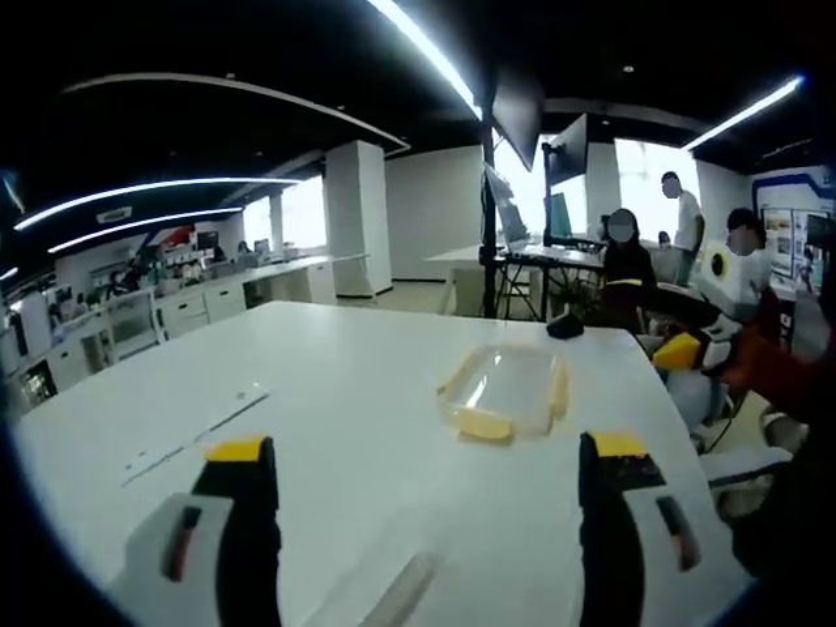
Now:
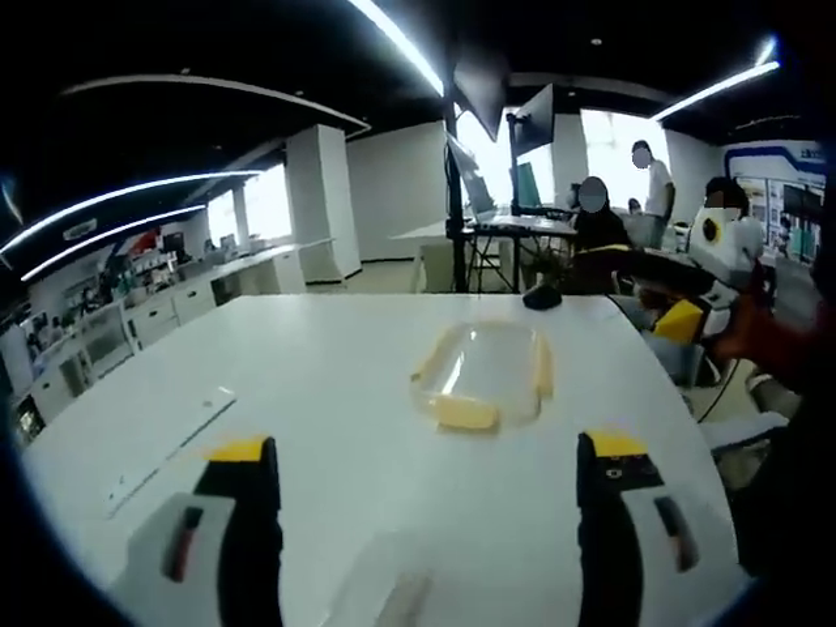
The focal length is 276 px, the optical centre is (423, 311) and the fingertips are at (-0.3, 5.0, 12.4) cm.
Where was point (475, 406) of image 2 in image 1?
[493, 419]
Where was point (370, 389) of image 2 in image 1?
[398, 398]
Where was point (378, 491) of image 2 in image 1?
[397, 486]
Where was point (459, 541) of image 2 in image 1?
[467, 534]
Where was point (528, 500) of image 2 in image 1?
[533, 503]
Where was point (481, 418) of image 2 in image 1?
[497, 430]
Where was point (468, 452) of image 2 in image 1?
[484, 459]
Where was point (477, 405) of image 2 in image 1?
[495, 418]
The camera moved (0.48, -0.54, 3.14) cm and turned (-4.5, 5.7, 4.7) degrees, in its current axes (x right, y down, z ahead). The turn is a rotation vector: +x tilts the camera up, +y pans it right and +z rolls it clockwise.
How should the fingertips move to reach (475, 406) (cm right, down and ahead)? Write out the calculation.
Match in image 1: (493, 419)
Lens distortion: too large to triangulate
Depth ≈ 25.3 cm
Right of the camera ≈ 5.1 cm
Down from the camera ≈ 9.2 cm
From the fingertips = (right, down, depth) - fingertips = (5.1, 9.2, 25.3) - (-0.3, 5.0, 12.4) = (5.4, 4.2, 12.9) cm
Between the fingers? no
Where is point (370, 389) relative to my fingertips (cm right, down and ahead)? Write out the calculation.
Match in image 1: (398, 398)
Lens distortion: small
Corrected for the turn = (398, 398) rotated by (4.5, -5.7, -4.7) degrees = (377, 378)
Parallax in y = 378 - 389 = -11 px
Pixels from centre = 378 - 311 = 67 px
Depth = (focal length · move down - pixels from centre · move ahead) / parallax = (276 · (-0.54) - 67 · 3.14) / (-11) = (-149.04 - 210.38) / (-11) = -359.42 / (-11) = 32.7 cm
Right of the camera ≈ -6.6 cm
Down from the camera ≈ 9.6 cm
From the fingertips = (right, down, depth) - fingertips = (-6.6, 9.6, 32.7) - (-0.3, 5.0, 12.4) = (-6.3, 4.6, 20.3) cm
Between the fingers? no
